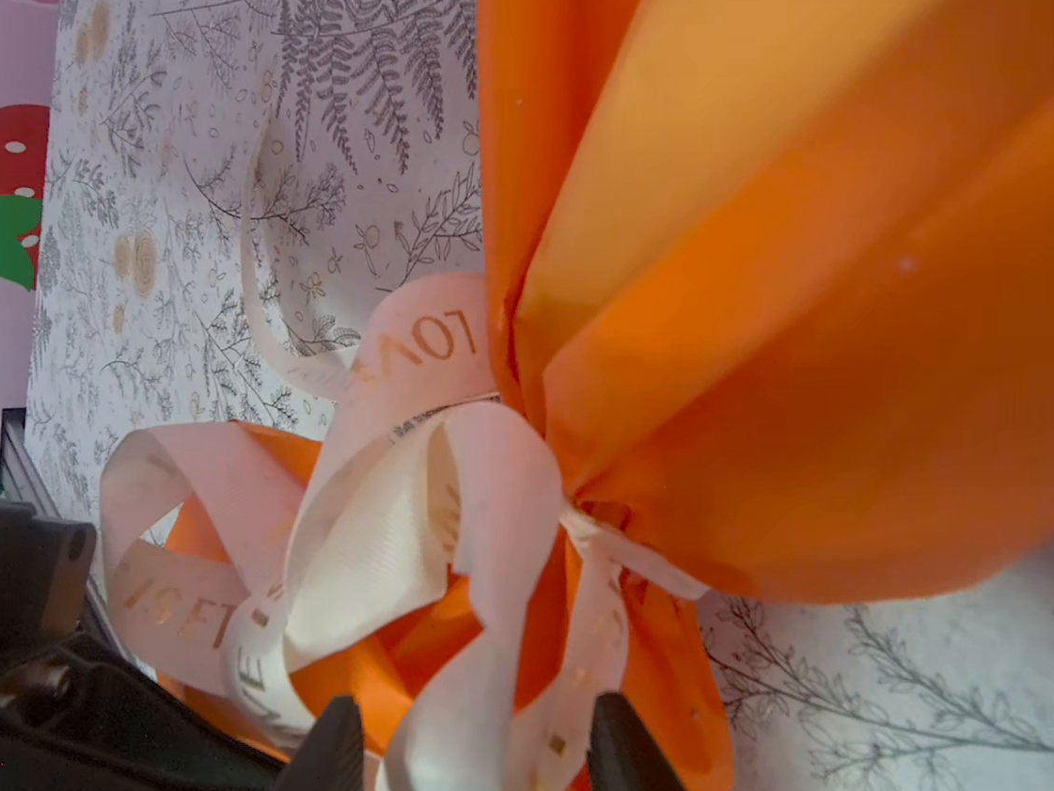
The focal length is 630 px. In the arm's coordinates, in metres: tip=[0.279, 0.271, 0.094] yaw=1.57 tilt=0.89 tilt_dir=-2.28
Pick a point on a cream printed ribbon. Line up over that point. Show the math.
Cream printed ribbon: at (282, 609)
Where the gripper would land: (468, 734)
Error right in the picture ≈ -0.039 m
Error up in the picture ≈ 0.011 m
Picture right, in the arm's axes = (cos(yaw), sin(yaw)) = (cos(1.57), sin(1.57)) = (0.001, 1.000)
Picture up, in the arm's axes = (-sin(yaw), cos(yaw)) = (-1.000, 0.001)
Move = error right × picture right + error up × picture up = -0.039 × (0.001, 1.000) + 0.011 × (-1.000, 0.001) = (-0.011, -0.039) m
Target = tip + move = (0.279, 0.271) + (-0.011, -0.039) = (0.268, 0.232) m
Length of the move = √((-0.011)² + (-0.039)²) = 0.041 m
Lined up to begin with (within 0.02 m)? 0.041 ≥ 0.02, so no
